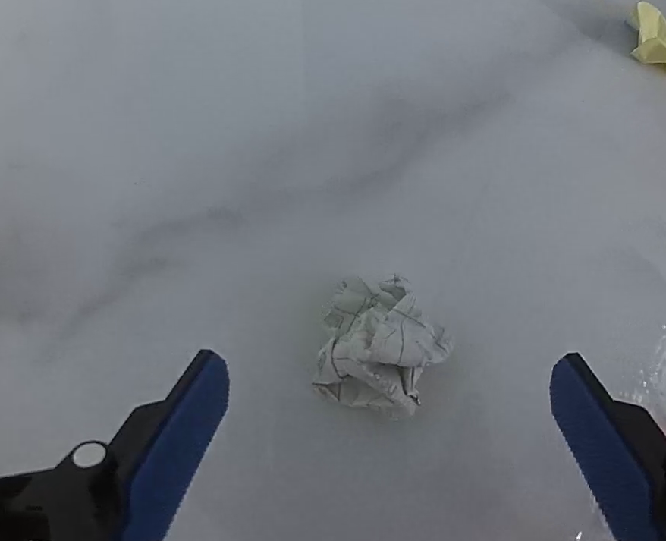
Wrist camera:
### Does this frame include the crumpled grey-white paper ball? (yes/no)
yes

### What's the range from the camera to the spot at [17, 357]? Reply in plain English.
Around 150mm.

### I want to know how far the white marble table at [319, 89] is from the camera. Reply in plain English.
188mm from the camera.

